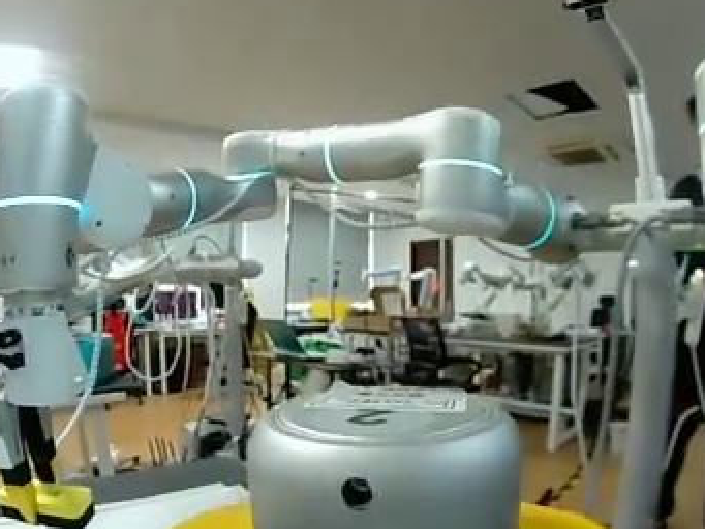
Operator: distance from camera to the spot at [125, 414], in meters? Round it.
Robot: About 3.4 m
Operator: What is the direct line distance between the spot at [125, 414] and the spot at [147, 36], in meters? Round it.
Robot: About 3.1 m
Operator: How far apart are the spot at [278, 176] and the spot at [519, 65] in real space, point to point, in meters? Round it.
Robot: About 2.5 m
Operator: Estimate, in the real 3D scene, the distance from the spot at [189, 25] to the spot at [677, 96]. (in meters) Round it.
Robot: About 3.3 m
Operator: How far is the spot at [677, 96] from where the picture was taken, in meters? Round it.
Robot: About 2.4 m
Operator: farther from camera: the spot at [519, 65] or the spot at [203, 7]?
Robot: The spot at [519, 65]
Operator: Please report how much more distance separates the camera from the spot at [189, 25] than from the spot at [278, 176]. (in meters) Round it.
Robot: About 1.5 m
Operator: Would you say the spot at [147, 36] sits under 4.8 m away from the camera? Yes or no?
Robot: Yes
